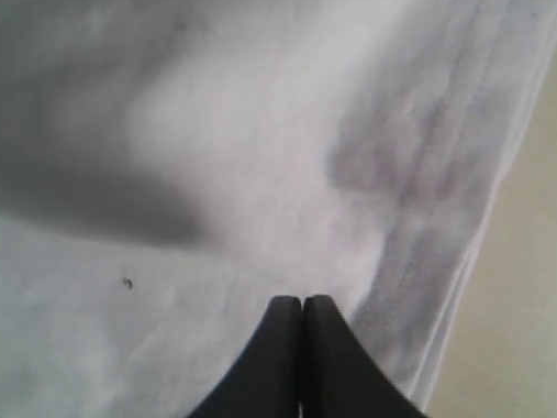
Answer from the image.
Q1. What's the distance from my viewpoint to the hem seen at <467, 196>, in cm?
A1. 15.2cm

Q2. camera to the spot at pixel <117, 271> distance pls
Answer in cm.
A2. 15.9cm

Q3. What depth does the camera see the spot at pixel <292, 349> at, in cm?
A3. 9.3cm

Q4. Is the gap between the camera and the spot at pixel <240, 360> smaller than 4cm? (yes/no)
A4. no

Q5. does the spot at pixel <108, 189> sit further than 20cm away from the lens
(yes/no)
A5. no

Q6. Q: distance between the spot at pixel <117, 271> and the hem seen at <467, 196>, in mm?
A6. 102mm

